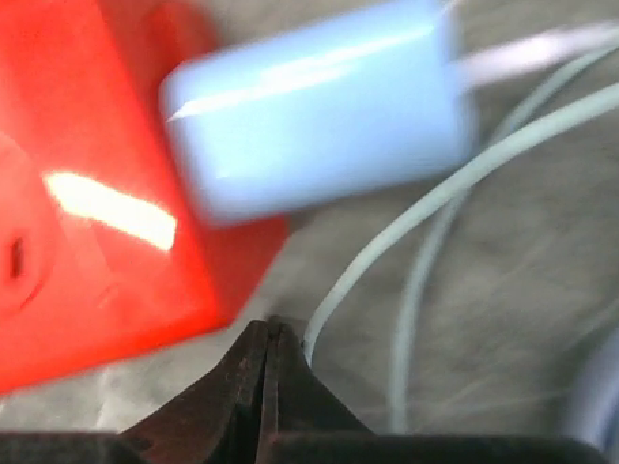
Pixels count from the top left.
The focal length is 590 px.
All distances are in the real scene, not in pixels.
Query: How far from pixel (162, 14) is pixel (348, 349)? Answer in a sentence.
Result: Going straight from pixel (348, 349) to pixel (162, 14) covers 3.6 inches.
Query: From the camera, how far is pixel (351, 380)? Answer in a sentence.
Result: The estimated depth of pixel (351, 380) from the camera is 6.0 inches.
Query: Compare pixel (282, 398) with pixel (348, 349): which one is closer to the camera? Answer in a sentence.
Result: From the camera's viewpoint, the closer of pixel (282, 398) and pixel (348, 349) is pixel (282, 398).
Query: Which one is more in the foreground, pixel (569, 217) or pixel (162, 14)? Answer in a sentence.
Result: Looking at pixel (569, 217) and pixel (162, 14), what sits nearer the lens is pixel (162, 14).
